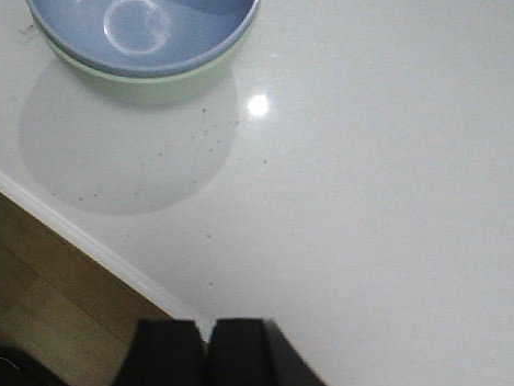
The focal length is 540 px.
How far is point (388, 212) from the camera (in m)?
0.33
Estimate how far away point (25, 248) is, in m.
1.15
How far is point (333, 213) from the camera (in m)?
0.33
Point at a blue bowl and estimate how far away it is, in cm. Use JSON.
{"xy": [141, 21], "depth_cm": 35.9}
